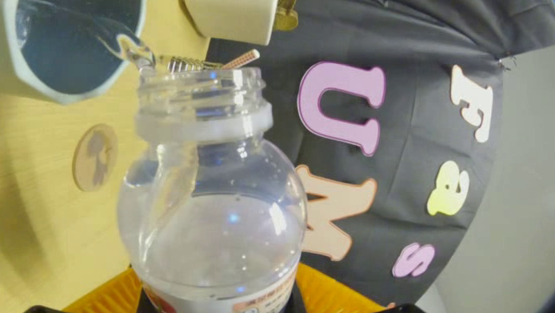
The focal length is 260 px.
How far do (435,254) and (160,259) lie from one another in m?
1.297

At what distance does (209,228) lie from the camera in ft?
0.243

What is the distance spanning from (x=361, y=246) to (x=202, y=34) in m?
0.924

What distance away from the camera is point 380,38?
831mm

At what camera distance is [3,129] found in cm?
9.3

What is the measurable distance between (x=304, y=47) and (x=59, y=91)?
86.0 centimetres

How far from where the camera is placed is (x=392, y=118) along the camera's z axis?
2.823ft

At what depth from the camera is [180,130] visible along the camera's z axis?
69mm

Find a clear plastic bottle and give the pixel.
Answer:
(209,212)

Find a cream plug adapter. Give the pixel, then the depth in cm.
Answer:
[237,1], 34.4 cm

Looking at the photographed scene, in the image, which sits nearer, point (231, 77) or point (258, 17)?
point (231, 77)

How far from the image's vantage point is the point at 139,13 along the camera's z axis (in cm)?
7.6

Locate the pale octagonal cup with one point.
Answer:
[30, 22]

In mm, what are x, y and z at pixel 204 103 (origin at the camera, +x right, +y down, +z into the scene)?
(-20, -17, 70)

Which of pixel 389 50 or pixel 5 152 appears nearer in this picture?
pixel 5 152

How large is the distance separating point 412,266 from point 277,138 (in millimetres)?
881

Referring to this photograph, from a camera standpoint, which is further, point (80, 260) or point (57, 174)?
point (80, 260)

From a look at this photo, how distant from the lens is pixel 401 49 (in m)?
0.846

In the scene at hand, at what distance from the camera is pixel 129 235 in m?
0.074

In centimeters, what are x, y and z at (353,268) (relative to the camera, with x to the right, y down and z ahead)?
(31.3, 48.9, 90.7)
